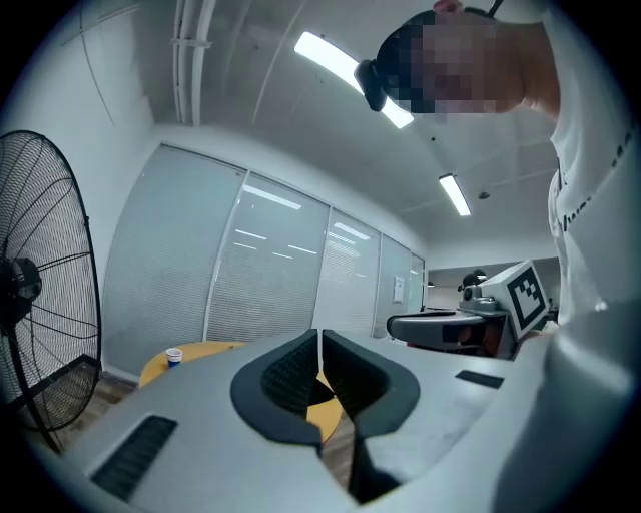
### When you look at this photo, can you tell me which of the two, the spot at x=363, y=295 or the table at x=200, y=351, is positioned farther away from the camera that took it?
That would be the spot at x=363, y=295.

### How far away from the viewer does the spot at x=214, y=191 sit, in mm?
Its depth is about 1273 millimeters.

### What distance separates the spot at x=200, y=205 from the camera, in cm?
119.3 centimeters or so.

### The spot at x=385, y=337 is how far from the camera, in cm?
About 236.8 centimeters from the camera.

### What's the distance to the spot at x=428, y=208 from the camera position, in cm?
Around 322.1 centimeters.

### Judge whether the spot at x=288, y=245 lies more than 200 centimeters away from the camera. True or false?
false

